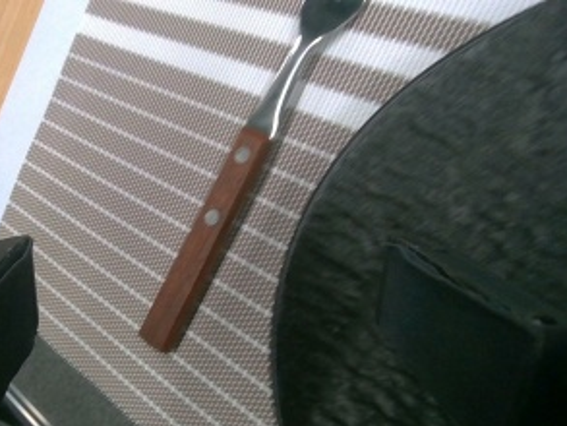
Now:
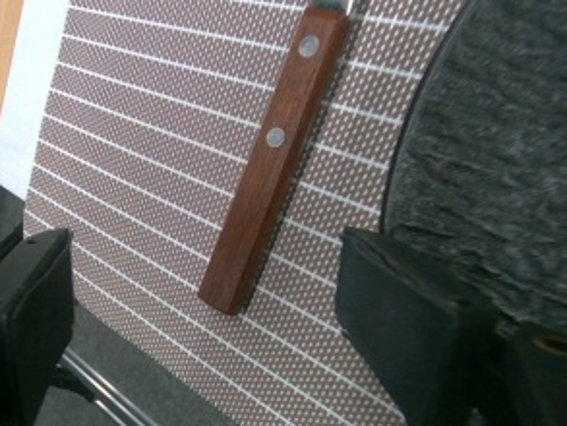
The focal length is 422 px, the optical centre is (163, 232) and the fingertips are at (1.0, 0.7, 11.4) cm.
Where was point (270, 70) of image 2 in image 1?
[215, 162]
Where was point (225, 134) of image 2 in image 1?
[175, 205]
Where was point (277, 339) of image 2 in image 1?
[198, 376]
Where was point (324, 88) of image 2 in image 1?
[251, 185]
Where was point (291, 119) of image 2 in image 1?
[225, 205]
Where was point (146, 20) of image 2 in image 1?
[123, 102]
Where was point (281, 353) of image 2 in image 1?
[200, 387]
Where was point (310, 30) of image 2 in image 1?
[245, 142]
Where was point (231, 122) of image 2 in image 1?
[181, 197]
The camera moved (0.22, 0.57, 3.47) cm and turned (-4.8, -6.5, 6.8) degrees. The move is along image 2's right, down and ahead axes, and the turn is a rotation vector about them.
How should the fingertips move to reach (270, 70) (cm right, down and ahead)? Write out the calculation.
In image 1: (215, 162)
Lens distortion: small
Corrected for the turn = (215, 162) rotated by (4.8, 6.5, -6.8) degrees = (255, 114)
Disparity in y = 114 - 70 = 44 px
Pixels from centre = 114 - 232 = -118 px
Depth = (focal length * move down - pixels from centre * move ahead) / disparity = (422 * 0.57 - (-118) * 3.47) / 44 = (240.54 - (-409.46)) / 44 = 650 / 44 = 14.8 cm
Right of the camera = (x - centre x) * depth / focal length = (270 - 163) * 14.8 / 422 = 3.8 cm
Down from the camera = (y - centre y) * depth / focal length = (70 - 232) * 14.8 / 422 = -5.7 cm
Offset = (right, down, depth) - fingertips = (3.8, -5.7, 14.8) - (1.0, 0.7, 11.4) = (2.8, -6.4, 3.4) cm
Between the fingers? no
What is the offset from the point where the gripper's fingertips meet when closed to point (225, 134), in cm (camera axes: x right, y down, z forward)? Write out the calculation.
In image 1: (175, 205)
Lens distortion: small
Corrected for the turn = (175, 205) rotated by (4.8, 6.5, -6.8) degrees = (218, 165)
Disparity in y = 165 - 134 = 31 px
Pixels from centre = 165 - 232 = -67 px
Depth = (focal length * move down - pixels from centre * move ahead) / disparity = (422 * 0.57 - (-67) * 3.47) / 31 = (240.54 - (-232.49)) / 31 = 473.03 / 31 = 15.3 cm
Right of the camera = (x - centre x) * depth / focal length = (225 - 163) * 15.3 / 422 = 2.2 cm
Down from the camera = (y - centre y) * depth / focal length = (134 - 232) * 15.3 / 422 = -3.6 cm
Offset = (right, down, depth) - fingertips = (2.2, -3.6, 15.3) - (1.0, 0.7, 11.4) = (1.2, -4.3, 3.9) cm
Between the fingers? no
